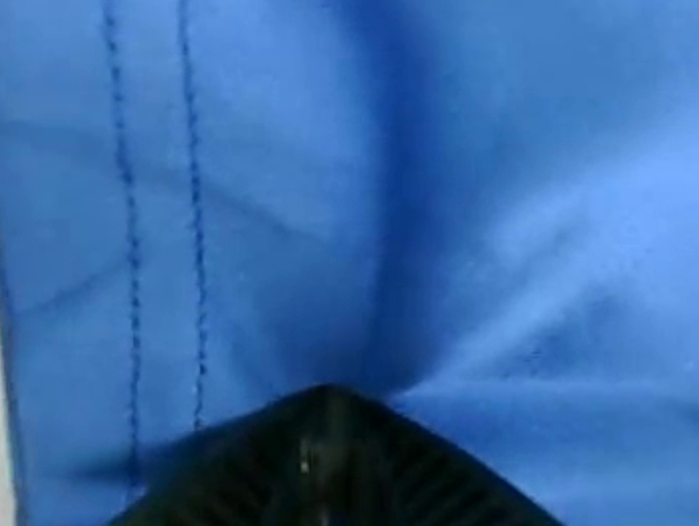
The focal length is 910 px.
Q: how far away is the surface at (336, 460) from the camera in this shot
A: I'd say 11.5 cm.
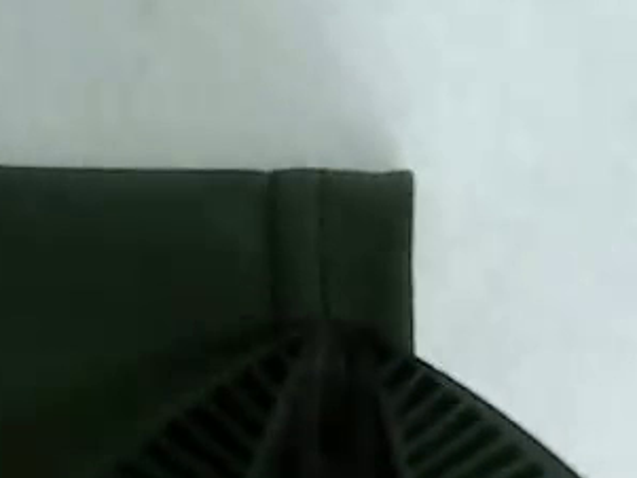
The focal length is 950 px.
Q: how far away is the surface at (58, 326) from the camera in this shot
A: I'd say 13.2 cm.
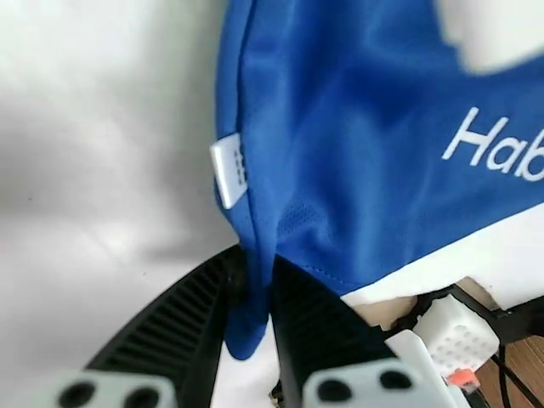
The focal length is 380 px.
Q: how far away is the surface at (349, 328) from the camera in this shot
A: I'd say 9.4 cm.
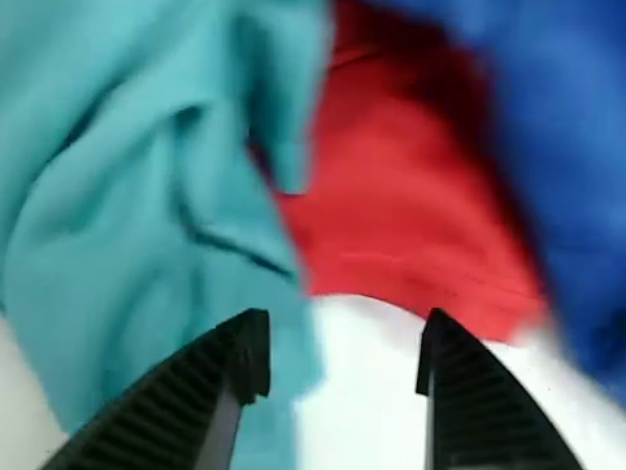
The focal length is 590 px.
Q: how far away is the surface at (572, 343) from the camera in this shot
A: I'd say 18.9 cm.
